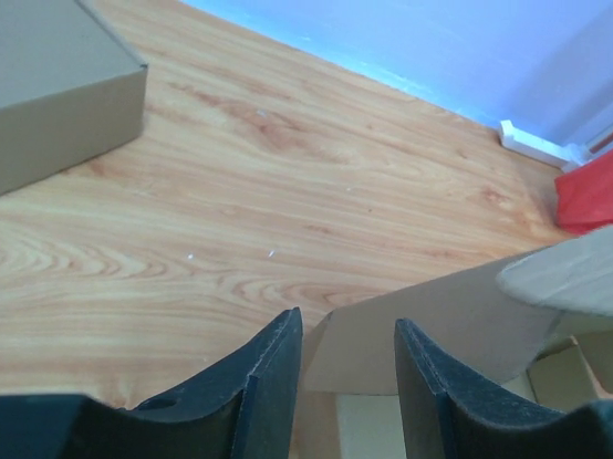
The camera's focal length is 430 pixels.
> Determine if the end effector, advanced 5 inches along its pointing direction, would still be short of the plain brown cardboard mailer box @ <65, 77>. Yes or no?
yes
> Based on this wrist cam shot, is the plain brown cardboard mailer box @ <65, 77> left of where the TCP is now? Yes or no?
yes
